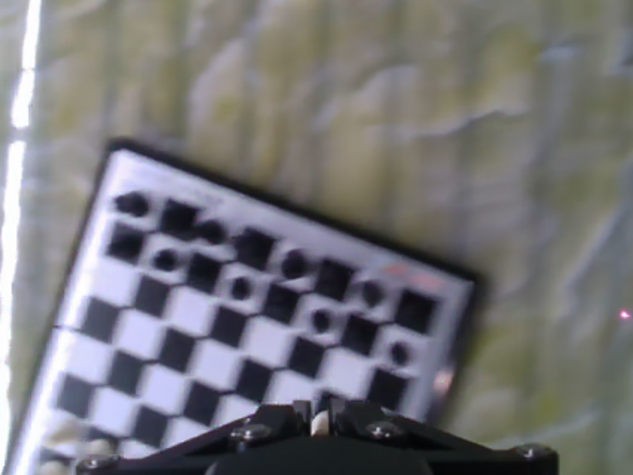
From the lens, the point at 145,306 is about 36.8 centimetres away.
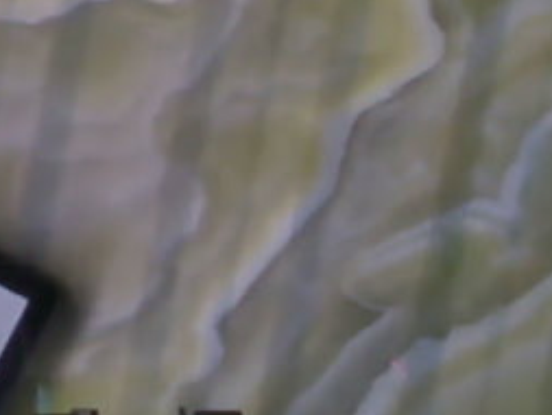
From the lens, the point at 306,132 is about 29.0 centimetres away.
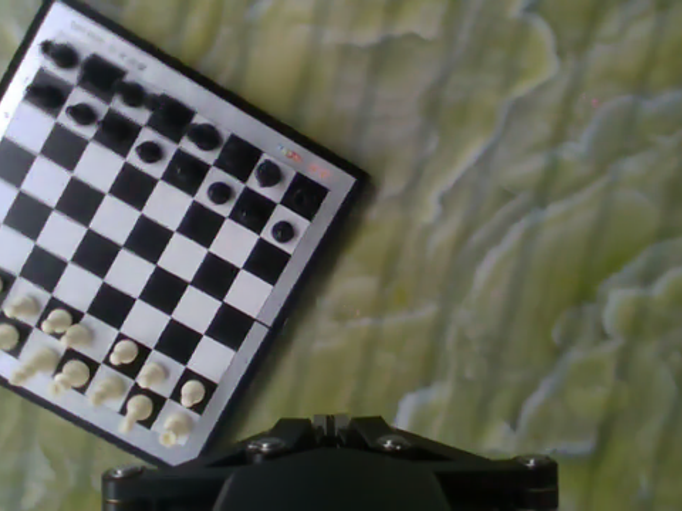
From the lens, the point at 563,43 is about 38.5 centimetres away.
